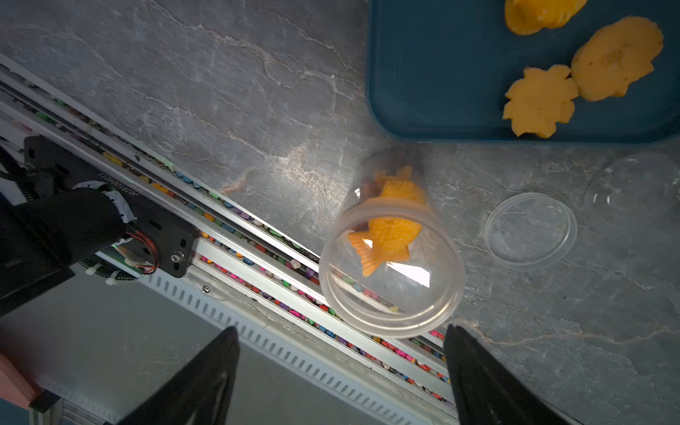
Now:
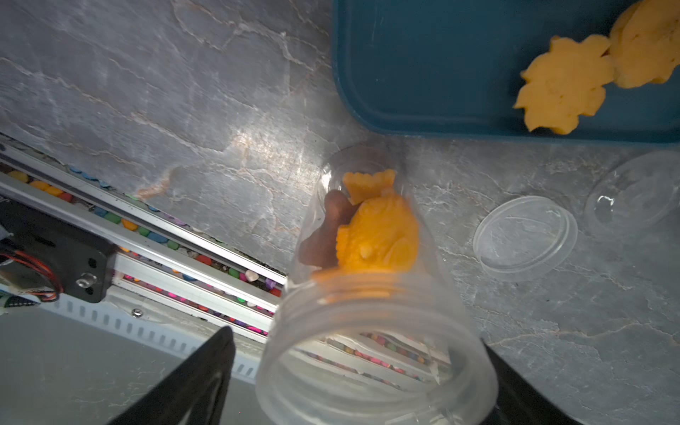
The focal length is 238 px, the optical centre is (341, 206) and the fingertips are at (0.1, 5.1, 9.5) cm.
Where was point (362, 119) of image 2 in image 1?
[386, 130]
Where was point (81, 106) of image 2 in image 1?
[197, 128]
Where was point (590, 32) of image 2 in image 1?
[554, 63]
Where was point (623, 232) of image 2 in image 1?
[628, 227]
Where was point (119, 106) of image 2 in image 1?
[220, 127]
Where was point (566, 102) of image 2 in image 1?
[543, 113]
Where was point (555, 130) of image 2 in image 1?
[539, 135]
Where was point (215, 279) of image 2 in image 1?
[268, 263]
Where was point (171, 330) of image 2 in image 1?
[229, 308]
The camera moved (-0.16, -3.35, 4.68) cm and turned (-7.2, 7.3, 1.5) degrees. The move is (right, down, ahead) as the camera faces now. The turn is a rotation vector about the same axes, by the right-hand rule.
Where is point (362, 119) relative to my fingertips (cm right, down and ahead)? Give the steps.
Match in image 1: (386, 130)
Lens distortion: small, but non-square pixels can throw off triangulation
Depth by eye ≈ 13.9 cm
Right of the camera ≈ 1.2 cm
Down from the camera ≈ -4.7 cm
Offset = (right, down, depth) - fingertips = (1.2, -4.7, 13.9) - (0.1, 5.1, 9.5) = (1.1, -9.8, 4.4) cm
Between the fingers? no
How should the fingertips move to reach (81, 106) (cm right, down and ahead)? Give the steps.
Match in image 1: (197, 128)
Lens distortion: small
Without the rotation = (197, 128) rotated by (7.2, -7.3, -1.5) degrees = (139, 89)
Shift in x = 139 - 81 = 58 px
Pixels from centre = 139 - 341 = -202 px
Depth = (focal length · move right - pixels from centre · move ahead) / shift = (238 · (-0.16) - (-202) · 4.68) / 58 = (-38.08 - (-945.36)) / 58 = 907.28 / 58 = 15.6 cm
Right of the camera ≈ -17.1 cm
Down from the camera ≈ -6.1 cm
Offset = (right, down, depth) - fingertips = (-17.1, -6.1, 15.6) - (0.1, 5.1, 9.5) = (-17.2, -11.2, 6.1) cm
Between the fingers? no
